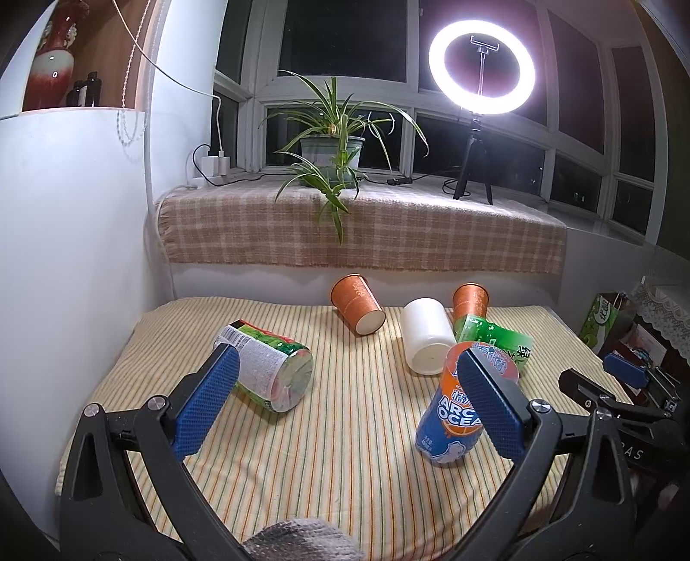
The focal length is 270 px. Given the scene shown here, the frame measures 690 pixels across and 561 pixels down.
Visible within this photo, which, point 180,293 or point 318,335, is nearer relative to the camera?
point 318,335

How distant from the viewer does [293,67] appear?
0.929 meters

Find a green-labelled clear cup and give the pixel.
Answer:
[268,371]

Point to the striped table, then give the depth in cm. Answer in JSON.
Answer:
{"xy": [345, 432], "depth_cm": 25.1}

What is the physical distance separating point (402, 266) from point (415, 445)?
334 millimetres

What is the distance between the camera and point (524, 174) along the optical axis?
3.865 feet

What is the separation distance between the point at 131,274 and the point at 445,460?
573mm

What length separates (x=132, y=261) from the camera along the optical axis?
0.390 meters

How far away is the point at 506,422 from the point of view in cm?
6.3

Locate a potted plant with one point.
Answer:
(332,151)

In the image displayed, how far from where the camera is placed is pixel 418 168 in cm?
116.5

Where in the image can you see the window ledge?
[362,233]

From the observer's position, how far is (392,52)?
907 millimetres

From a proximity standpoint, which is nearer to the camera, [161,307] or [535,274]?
[161,307]

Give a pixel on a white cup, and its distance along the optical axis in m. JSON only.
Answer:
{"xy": [427, 341], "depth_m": 0.310}

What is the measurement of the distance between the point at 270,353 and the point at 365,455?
5.73 inches

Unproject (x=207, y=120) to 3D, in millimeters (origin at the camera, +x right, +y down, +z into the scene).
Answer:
(-399, -439, 596)

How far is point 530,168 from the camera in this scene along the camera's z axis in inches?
45.83

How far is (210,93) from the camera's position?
56.9 cm

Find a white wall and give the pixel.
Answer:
(65,259)

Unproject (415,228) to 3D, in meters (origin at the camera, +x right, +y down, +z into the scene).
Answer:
(0.126, -0.081, 0.470)

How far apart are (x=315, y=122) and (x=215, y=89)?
1.577 feet
